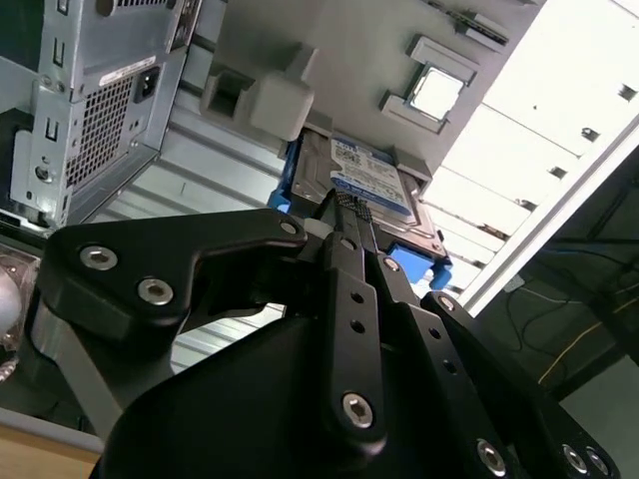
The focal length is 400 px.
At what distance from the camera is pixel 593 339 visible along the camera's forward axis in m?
1.61

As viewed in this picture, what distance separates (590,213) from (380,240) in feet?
4.39

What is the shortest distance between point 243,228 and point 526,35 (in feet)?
1.05

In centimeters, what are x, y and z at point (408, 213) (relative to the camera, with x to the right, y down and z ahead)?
(6.1, -1.6, 26.4)

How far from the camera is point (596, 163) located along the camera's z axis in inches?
14.30

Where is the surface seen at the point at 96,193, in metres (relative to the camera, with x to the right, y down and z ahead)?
(-0.155, -0.031, 0.276)

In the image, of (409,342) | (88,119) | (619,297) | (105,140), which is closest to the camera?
(409,342)

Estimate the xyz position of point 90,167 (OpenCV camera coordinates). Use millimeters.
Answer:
(-156, -49, 270)

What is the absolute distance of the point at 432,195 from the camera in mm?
388

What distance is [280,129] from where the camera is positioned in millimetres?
211

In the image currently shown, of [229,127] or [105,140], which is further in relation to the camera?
[229,127]

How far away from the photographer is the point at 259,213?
112 millimetres

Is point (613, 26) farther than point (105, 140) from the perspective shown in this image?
Yes

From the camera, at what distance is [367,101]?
0.33 m

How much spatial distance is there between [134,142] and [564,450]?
347mm

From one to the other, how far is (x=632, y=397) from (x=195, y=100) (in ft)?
6.32

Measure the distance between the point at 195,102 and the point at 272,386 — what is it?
1.085 ft

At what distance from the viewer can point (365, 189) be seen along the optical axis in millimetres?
264

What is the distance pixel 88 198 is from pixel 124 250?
227mm

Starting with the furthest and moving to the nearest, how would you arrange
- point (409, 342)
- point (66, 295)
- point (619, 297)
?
point (619, 297), point (409, 342), point (66, 295)

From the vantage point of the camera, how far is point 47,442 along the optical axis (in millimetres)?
1424

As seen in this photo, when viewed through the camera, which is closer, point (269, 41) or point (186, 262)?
point (186, 262)

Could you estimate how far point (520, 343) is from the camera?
1625mm
